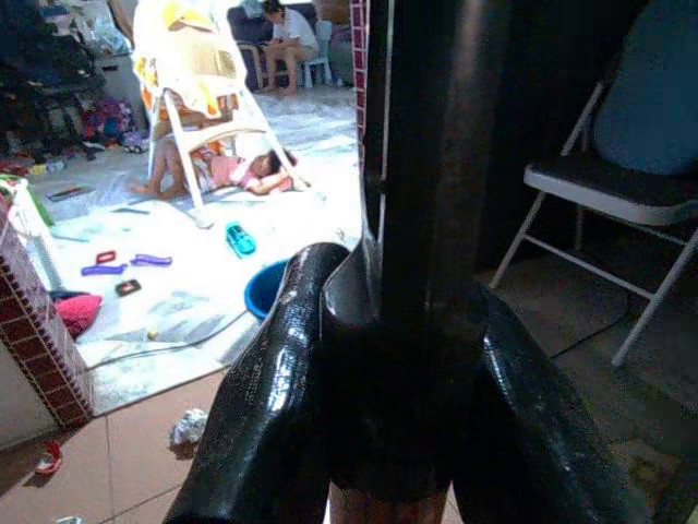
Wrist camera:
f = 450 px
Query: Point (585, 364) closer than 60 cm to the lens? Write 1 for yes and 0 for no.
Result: 0
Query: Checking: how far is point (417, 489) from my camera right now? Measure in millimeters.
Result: 69
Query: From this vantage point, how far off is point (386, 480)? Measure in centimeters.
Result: 6.9
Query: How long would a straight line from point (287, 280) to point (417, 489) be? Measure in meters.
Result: 0.042
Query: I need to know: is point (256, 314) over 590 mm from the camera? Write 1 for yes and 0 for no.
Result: 1
